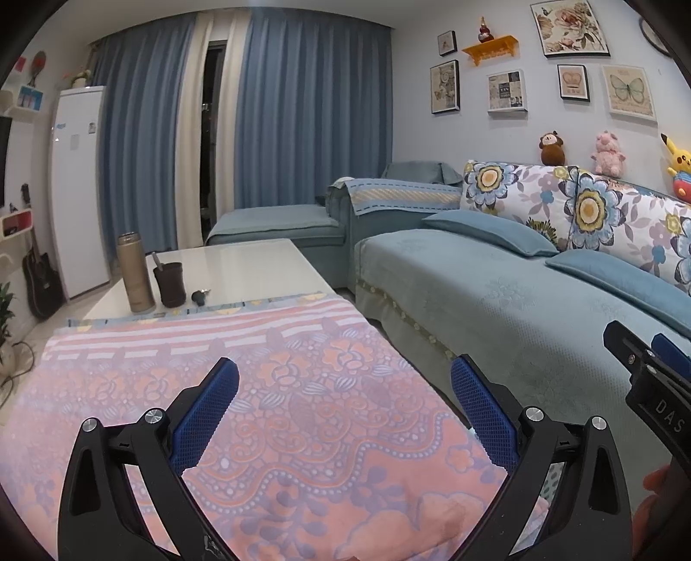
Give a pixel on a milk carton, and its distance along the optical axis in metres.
I can't tell, because I don't see any milk carton.
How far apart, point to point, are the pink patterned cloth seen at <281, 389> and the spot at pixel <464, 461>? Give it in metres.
0.239 m.
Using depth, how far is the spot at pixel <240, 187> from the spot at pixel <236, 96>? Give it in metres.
0.856 m.
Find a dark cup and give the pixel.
<171, 284>
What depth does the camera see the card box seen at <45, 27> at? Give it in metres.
The camera can't see the card box from here.
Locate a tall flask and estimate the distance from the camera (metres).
<135, 273>, 0.459 m
